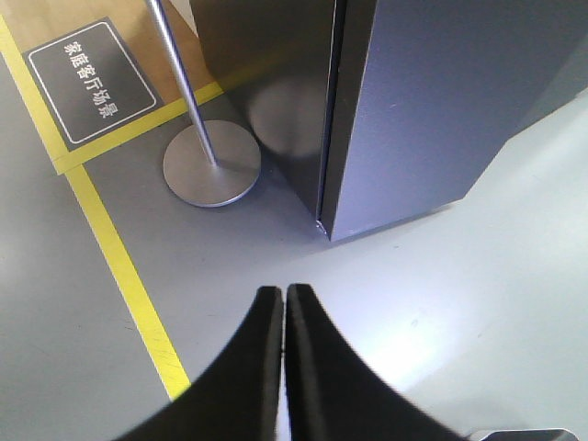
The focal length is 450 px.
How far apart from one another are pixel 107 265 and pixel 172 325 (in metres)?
0.235

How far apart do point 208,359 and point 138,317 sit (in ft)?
0.661

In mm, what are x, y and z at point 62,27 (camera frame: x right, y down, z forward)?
(-700, -566, 1476)

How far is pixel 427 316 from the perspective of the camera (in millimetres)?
1073

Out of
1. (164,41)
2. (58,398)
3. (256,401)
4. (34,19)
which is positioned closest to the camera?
(256,401)

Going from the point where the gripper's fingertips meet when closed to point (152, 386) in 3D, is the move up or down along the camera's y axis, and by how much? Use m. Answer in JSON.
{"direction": "down", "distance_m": 0.389}

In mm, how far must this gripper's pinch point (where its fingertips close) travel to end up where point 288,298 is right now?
17

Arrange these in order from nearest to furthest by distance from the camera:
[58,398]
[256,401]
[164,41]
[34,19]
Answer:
[256,401], [164,41], [58,398], [34,19]

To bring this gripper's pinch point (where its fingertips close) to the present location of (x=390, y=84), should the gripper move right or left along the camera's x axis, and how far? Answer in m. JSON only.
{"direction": "right", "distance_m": 0.147}

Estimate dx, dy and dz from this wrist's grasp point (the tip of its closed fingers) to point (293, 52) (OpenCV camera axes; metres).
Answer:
(0.019, -0.262, 0.583)

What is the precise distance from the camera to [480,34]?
1.965ft

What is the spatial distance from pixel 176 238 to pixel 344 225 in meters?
0.437

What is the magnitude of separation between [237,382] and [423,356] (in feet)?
3.515

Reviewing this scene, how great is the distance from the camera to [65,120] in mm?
1338

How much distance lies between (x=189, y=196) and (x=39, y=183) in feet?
1.428

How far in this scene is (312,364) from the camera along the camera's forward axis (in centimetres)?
8.1

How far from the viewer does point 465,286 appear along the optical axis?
1096 mm

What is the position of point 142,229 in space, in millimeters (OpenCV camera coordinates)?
(-361, 69, 1193)

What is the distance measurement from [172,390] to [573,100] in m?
1.326

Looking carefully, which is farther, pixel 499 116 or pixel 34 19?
pixel 34 19

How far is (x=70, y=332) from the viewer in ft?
3.630

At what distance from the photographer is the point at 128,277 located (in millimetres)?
1146

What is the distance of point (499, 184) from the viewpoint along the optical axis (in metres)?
1.200

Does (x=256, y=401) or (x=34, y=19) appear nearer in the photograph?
(x=256, y=401)

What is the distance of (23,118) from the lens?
1.347 m

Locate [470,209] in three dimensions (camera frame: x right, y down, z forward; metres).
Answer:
(0.488, 0.018, 1.174)
